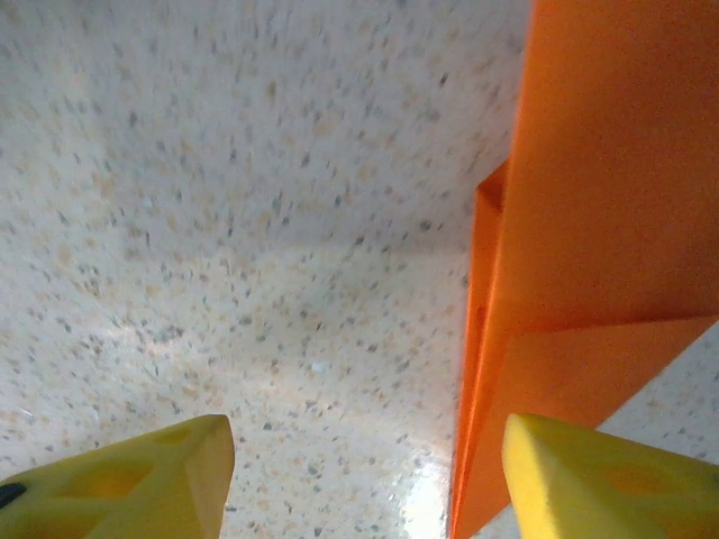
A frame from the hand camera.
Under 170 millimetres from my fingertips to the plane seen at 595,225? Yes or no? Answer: Yes.
